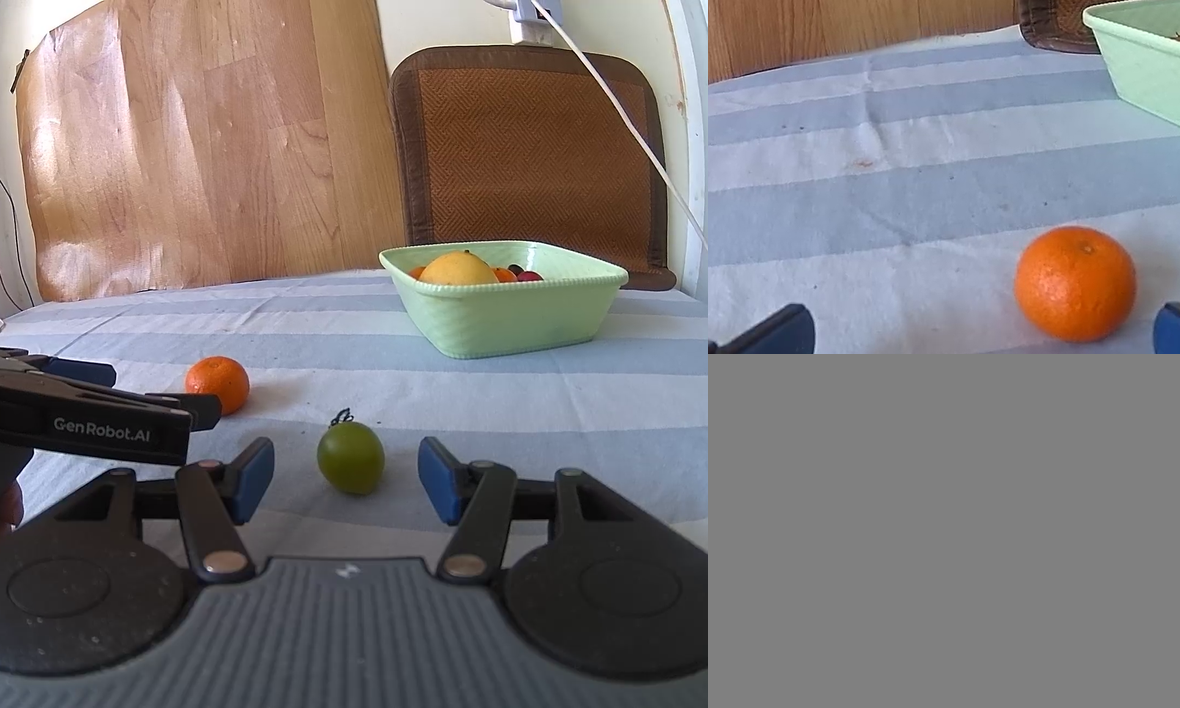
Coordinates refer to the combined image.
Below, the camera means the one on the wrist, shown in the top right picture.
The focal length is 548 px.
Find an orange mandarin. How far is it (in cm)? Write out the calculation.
Pixel: (1075, 283)
Opposite edges: (1013, 284), (1136, 284)
Apparent span = 1136 − 1013 = 123 px
Real span ≈ 3.8 cm
Depth = focal length × real span ÷ apparent span = 548 × 3.8 ÷ 123 = 16.9 cm
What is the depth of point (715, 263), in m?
0.205
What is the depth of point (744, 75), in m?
0.459
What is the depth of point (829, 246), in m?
0.215
